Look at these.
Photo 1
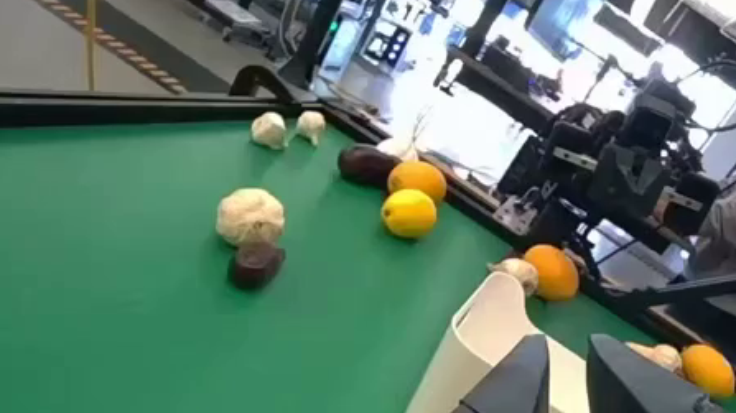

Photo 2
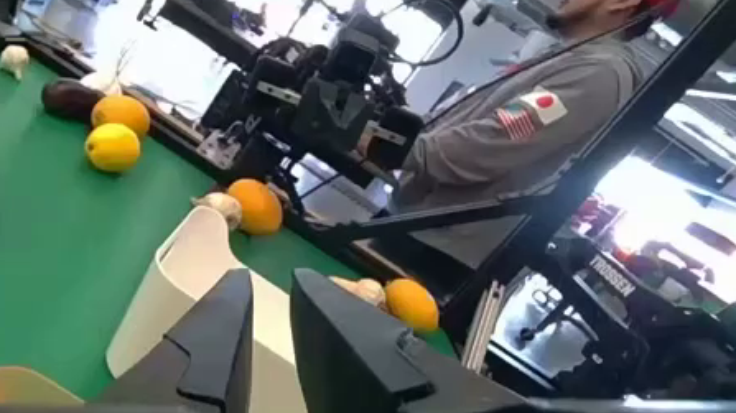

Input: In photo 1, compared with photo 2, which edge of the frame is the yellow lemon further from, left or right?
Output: Left.
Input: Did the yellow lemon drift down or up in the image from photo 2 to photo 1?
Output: Down.
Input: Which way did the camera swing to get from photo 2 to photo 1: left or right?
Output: Left.
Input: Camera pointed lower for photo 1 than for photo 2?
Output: No.
